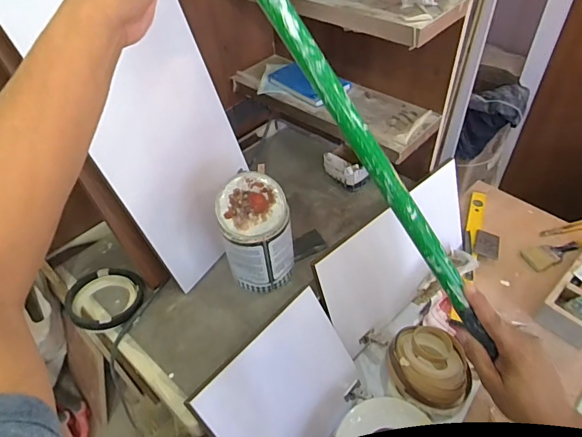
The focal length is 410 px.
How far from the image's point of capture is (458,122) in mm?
1576

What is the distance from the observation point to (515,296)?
1.296 m

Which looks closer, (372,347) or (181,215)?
(181,215)

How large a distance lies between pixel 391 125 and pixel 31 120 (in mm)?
904

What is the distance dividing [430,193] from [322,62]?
1.011m

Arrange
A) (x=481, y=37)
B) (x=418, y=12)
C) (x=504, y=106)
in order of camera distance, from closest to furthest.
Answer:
(x=418, y=12) < (x=481, y=37) < (x=504, y=106)

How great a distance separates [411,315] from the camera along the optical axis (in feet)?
3.886

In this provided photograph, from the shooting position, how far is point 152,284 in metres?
1.042

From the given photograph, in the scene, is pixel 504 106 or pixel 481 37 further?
pixel 504 106

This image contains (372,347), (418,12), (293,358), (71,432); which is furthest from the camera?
(71,432)

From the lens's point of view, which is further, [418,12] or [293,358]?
[293,358]

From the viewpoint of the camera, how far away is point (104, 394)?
1506 mm

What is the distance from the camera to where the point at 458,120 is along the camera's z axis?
157.9 cm

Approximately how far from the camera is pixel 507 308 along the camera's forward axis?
128.7cm

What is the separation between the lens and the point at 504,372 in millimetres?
449

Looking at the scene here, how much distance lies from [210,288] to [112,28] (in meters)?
0.784

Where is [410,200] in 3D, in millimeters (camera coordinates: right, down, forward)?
(125, -19, 427)

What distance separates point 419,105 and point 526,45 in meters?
1.350

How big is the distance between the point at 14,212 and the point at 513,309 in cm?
136.4

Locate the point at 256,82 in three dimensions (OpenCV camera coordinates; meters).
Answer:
(-0.105, -0.418, 1.259)

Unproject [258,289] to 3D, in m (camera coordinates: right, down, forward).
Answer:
(-0.079, 0.176, 1.013)

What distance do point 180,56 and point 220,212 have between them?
0.354 m

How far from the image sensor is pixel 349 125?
1.343 feet
